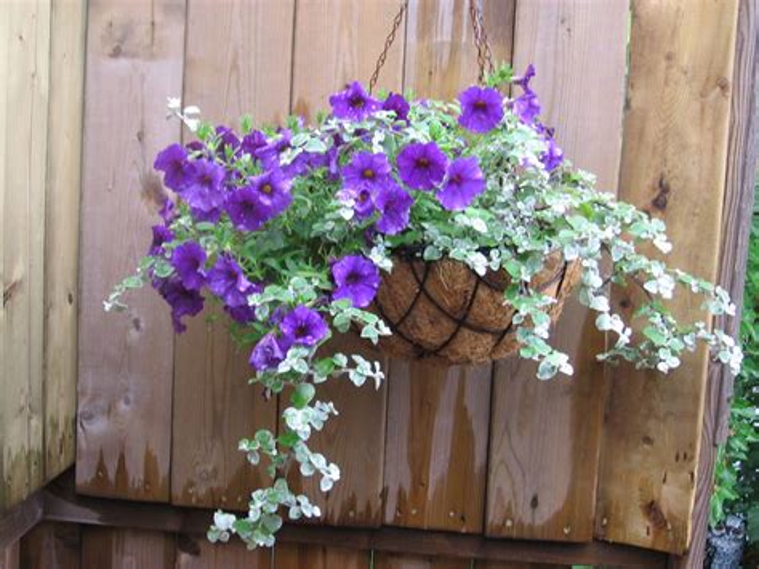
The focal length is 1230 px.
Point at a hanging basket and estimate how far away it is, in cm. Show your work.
Position in the image: (458, 310)
Endpoints: (385, 319), (572, 289)
Apparent size = √((572 - 385)² + (319 - 289)²) = 189 px
Real size ≈ 23.8 cm
Distance = focal length × real size / apparent size = 1230 × 23.8 / 189 = 154.9 cm
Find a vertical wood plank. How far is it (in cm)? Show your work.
Position in the image: (436, 446)
Endpoints: (434, 528), (439, 367)
Apparent size = √((439 - 434)² + (528 - 367)²) = 161 px
Real size ≈ 24.7 cm
Distance = focal length × real size / apparent size = 1230 × 24.7 / 161 = 188.7 cm
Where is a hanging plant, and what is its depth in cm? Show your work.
Position in the image: (399, 254)
Endpoints: (106, 302), (668, 244)
Apparent size = √((668 - 106)² + (302 - 244)²) = 565 px
Real size ≈ 70.7 cm
Distance = focal length × real size / apparent size = 1230 × 70.7 / 565 = 153.9 cm
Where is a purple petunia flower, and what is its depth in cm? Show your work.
Position in the image: (205, 186)
Endpoints: (200, 210), (210, 161)
Apparent size = √((210 - 200)² + (210 - 161)²) = 50 px
Real size ≈ 6.3 cm
Distance = focal length × real size / apparent size = 1230 × 6.3 / 50 = 155.0 cm
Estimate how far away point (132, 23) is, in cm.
189.3
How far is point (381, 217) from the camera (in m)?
1.484
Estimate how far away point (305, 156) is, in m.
1.531
